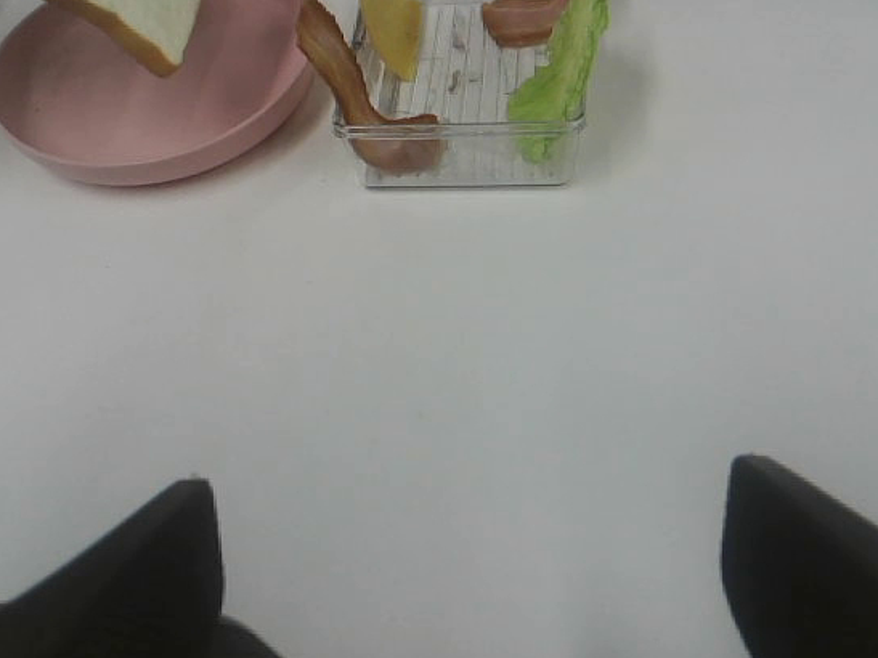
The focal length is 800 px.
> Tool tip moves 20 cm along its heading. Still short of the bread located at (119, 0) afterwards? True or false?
True
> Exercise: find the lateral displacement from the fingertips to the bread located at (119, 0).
0.157 m to the left
